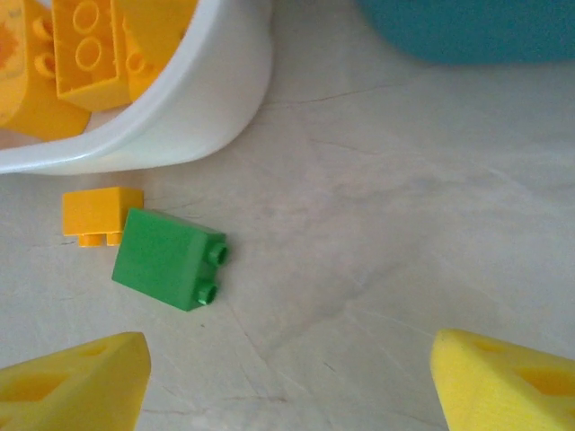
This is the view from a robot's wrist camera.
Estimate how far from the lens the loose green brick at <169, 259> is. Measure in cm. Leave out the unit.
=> 13.7
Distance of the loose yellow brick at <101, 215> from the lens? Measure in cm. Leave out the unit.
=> 14.8
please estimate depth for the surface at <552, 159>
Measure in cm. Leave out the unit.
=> 11.4
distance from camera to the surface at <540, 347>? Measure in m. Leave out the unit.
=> 0.113
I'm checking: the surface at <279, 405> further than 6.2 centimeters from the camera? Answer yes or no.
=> yes
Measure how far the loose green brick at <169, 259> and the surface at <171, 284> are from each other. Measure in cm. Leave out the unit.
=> 1.0
